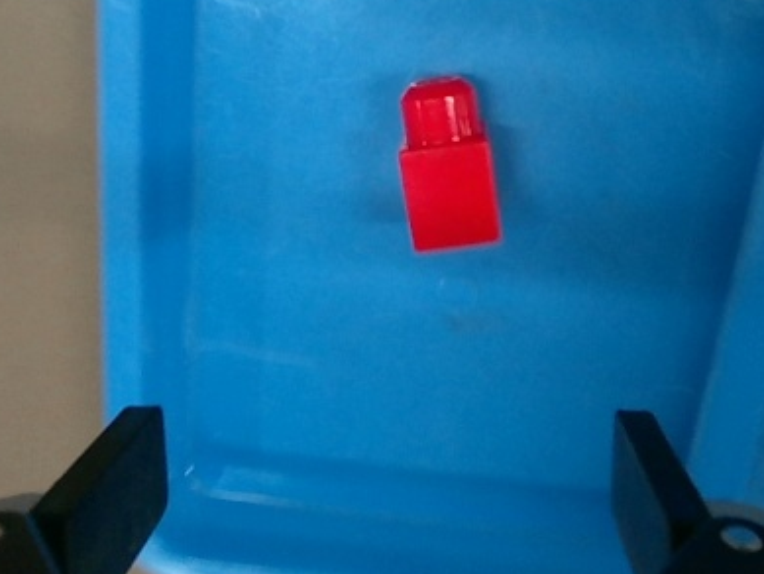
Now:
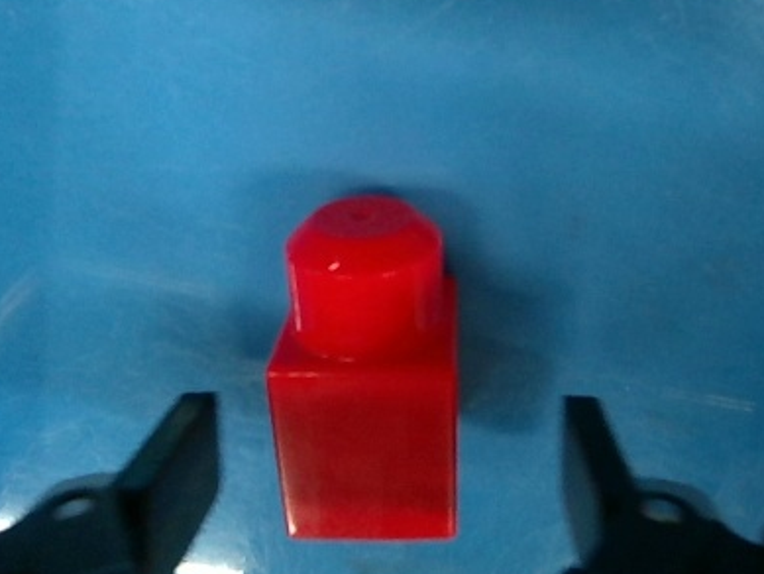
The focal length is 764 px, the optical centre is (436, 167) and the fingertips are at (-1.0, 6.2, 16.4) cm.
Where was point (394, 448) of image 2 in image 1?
[462, 188]
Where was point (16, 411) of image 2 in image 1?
[254, 239]
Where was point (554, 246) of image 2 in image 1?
[535, 98]
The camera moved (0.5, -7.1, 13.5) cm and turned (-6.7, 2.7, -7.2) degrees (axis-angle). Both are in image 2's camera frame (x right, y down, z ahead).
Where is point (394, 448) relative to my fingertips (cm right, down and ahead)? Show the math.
Same point in image 1: (462, 188)
Lens distortion: small
Without the rotation = (462, 188) rotated by (6.7, -2.7, 7.2) degrees = (429, 100)
Disparity in y = 100 − 448 = -348 px
Pixels from centre = 100 − 167 = -67 px
Depth = (focal length × move down − pixels from centre × move ahead) / disparity = (764 × (-7.1) − (-67) × 13.5) / (-348) = (-5424.4 − (-904.5)) / (-348) = -4519.9 / (-348) = 13.0 cm
Right of the camera = (x − centre x) × depth / focal length = (394 − 436) × 13.0 / 764 = -0.7 cm
Down from the camera = (y − centre y) × depth / focal length = (448 − 167) × 13.0 / 764 = 4.8 cm
Offset = (right, down, depth) − fingertips = (-0.7, 4.8, 13.0) − (-1.0, 6.2, 16.4) = (0.3, -1.4, -3.4) cm
Between the fingers? maybe
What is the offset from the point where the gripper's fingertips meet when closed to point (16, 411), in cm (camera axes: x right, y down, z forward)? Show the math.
Same point in image 1: (254, 239)
Lens distortion: small
Without the rotation = (254, 239) rotated by (6.7, -2.7, 7.2) degrees = (214, 124)
Disparity in y = 124 − 411 = -287 px
Pixels from centre = 124 − 167 = -43 px
Depth = (focal length × move down − pixels from centre × move ahead) / disparity = (764 × (-7.1) − (-43) × 13.5) / (-287) = (-5424.4 − (-580.5)) / (-287) = -4843.9 / (-287) = 16.9 cm
Right of the camera ≈ -9.4 cm
Down from the camera ≈ 5.5 cm
Offset = (right, down, depth) − fingertips = (-9.4, 5.5, 16.9) − (-1.0, 6.2, 16.4) = (-8.4, -0.7, 0.5) cm
Between the fingers? no
